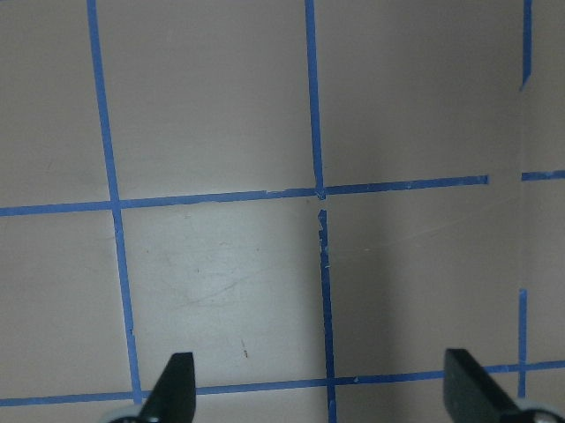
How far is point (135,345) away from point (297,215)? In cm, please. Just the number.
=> 25.3
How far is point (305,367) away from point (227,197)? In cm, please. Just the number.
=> 23.1
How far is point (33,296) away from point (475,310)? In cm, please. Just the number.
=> 53.4
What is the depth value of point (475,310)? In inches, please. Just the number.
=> 19.7
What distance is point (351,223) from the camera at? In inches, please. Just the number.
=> 19.1
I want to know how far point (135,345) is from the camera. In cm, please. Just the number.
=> 49.9
